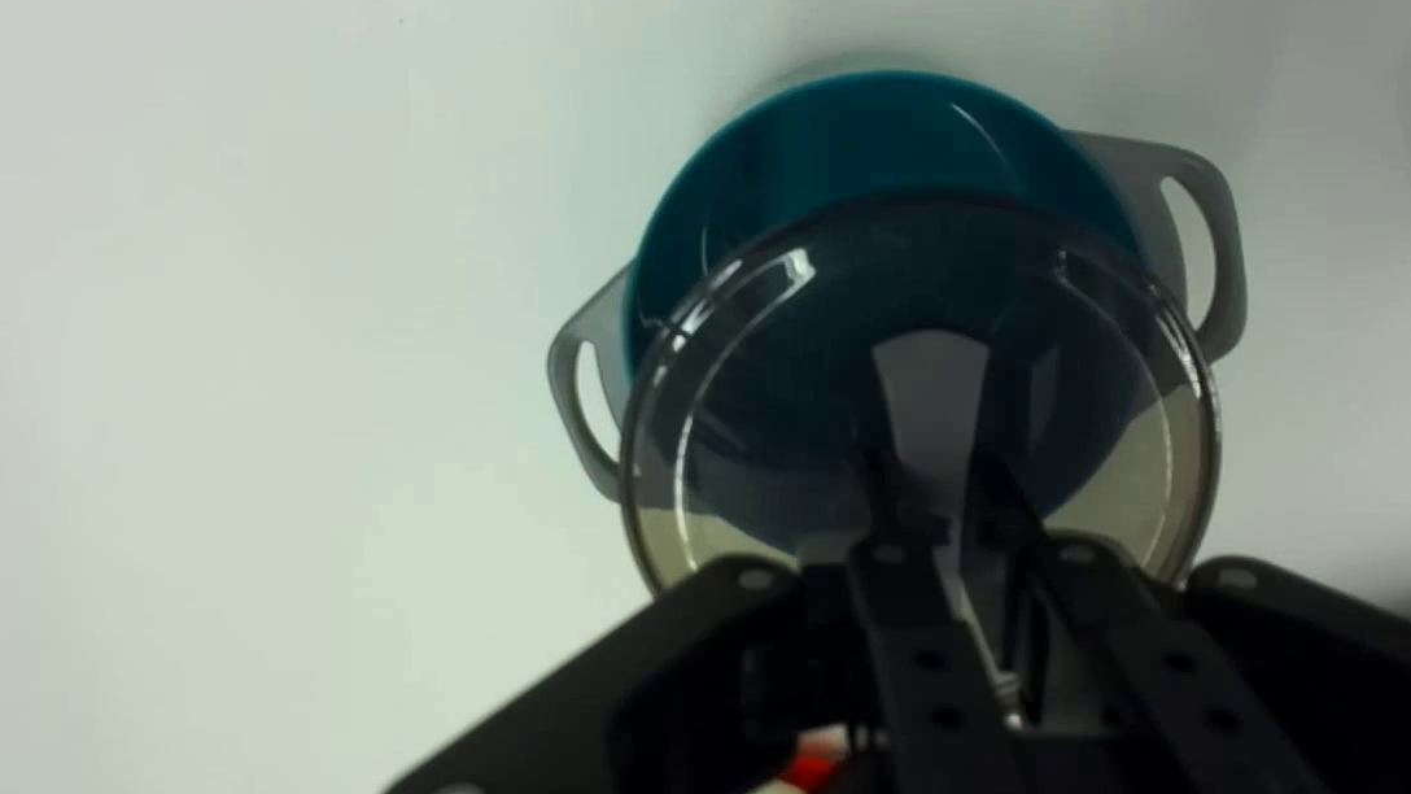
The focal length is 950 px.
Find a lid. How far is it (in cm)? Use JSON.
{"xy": [927, 334], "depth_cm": 16.6}
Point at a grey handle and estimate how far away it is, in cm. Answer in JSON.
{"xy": [1140, 161], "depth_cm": 18.7}
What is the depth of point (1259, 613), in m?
0.113
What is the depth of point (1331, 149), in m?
0.260
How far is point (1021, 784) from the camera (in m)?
0.078
